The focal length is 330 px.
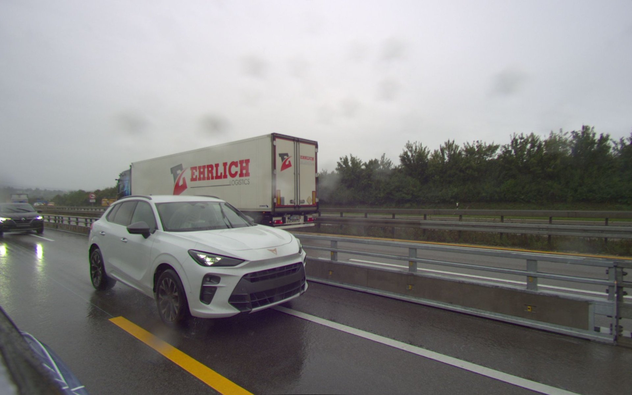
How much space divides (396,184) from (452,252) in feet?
102

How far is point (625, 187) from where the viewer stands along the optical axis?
2730cm

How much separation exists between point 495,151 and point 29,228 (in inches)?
1552

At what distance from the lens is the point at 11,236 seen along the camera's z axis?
1644 centimetres

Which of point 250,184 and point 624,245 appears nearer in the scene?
point 624,245

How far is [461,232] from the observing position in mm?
12543

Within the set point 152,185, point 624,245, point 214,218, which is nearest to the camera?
point 214,218

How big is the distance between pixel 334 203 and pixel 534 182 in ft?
93.1

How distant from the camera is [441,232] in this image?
40.8ft

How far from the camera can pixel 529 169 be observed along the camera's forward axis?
33917 mm

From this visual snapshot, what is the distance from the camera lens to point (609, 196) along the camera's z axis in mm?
27784

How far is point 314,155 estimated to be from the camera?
1185 centimetres

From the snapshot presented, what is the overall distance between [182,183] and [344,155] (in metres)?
8.81

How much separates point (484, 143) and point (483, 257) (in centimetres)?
3055

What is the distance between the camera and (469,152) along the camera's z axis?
35.1 m

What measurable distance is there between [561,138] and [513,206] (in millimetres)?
7454

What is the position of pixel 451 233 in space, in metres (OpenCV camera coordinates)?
(5.26, 1.35, 12.35)

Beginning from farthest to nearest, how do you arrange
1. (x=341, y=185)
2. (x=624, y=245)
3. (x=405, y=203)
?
1. (x=405, y=203)
2. (x=341, y=185)
3. (x=624, y=245)

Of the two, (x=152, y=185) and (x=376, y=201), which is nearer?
(x=152, y=185)

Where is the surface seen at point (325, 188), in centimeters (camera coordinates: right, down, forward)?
(55, -30, 1241)

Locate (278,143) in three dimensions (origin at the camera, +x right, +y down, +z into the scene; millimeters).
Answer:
(-1185, -1878, 11991)

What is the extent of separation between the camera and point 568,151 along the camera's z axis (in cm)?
3030

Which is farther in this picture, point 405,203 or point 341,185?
point 405,203
